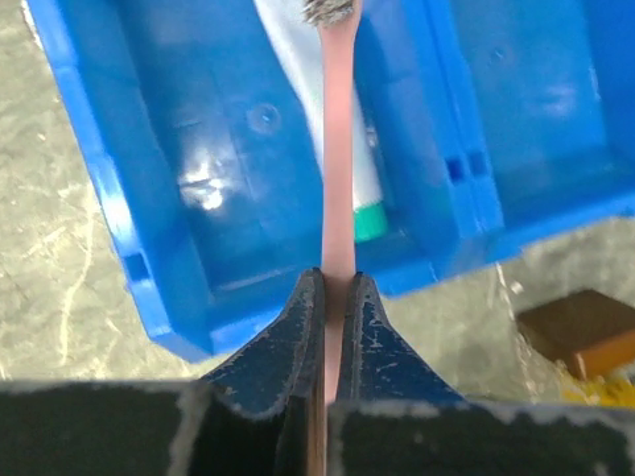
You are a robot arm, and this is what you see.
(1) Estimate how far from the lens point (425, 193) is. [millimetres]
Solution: Around 283 millimetres.
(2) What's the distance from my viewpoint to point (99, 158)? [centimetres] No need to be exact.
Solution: Somewhere near 23 centimetres.
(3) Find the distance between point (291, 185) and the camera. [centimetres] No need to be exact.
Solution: Maybe 35 centimetres.
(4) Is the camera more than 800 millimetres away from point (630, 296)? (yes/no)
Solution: no
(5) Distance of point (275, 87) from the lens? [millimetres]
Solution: Its depth is about 339 millimetres.
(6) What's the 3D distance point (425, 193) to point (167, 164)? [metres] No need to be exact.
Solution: approx 0.15 metres
